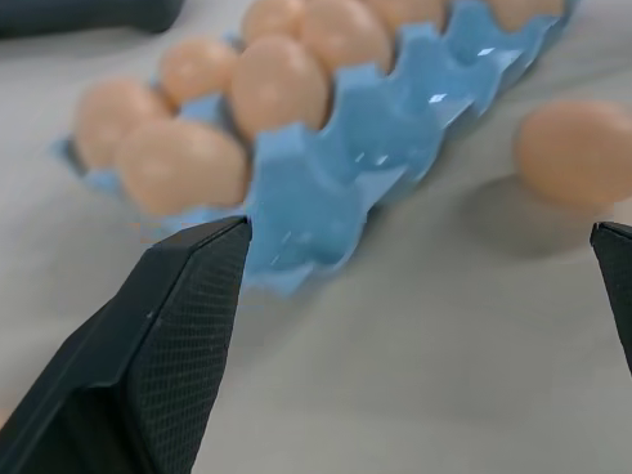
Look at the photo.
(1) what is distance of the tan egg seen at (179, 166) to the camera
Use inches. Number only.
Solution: 6.8
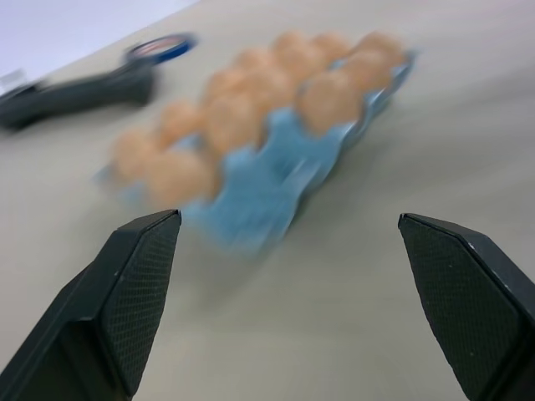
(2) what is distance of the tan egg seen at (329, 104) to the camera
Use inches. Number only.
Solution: 8.9
